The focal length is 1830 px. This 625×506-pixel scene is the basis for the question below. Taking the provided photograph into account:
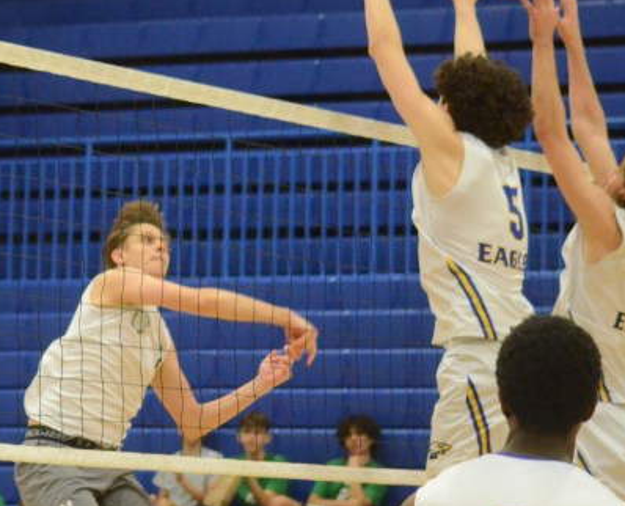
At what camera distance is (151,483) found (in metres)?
13.0

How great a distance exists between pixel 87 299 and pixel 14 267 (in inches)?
337

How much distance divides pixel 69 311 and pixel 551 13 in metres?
7.91

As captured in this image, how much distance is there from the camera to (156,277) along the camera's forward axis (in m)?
7.21

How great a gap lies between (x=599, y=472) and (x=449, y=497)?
242 centimetres

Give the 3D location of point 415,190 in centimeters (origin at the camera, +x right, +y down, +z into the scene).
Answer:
(37, -22, 657)

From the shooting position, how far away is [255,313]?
684 cm

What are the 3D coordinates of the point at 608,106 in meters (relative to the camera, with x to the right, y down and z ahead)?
(2.48, -1.23, 15.36)

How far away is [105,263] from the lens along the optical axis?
729cm

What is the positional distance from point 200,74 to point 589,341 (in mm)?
12556

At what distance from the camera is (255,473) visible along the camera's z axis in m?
6.98

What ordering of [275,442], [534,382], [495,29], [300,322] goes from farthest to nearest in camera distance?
[495,29] > [275,442] > [300,322] > [534,382]

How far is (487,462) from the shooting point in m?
4.19

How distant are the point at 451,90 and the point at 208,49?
34.4 ft

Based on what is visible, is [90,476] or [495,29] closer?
[90,476]

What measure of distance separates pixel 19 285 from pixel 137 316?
21.1ft

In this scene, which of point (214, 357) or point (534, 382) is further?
point (214, 357)

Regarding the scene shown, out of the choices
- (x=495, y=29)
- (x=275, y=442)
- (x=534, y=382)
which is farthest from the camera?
(x=495, y=29)

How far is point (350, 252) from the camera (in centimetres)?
1440

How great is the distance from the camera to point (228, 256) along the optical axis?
548 inches

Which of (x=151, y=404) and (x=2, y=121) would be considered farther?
(x=2, y=121)

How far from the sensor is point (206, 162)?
574 inches

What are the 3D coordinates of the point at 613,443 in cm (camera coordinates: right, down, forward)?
(106, 67, 645)
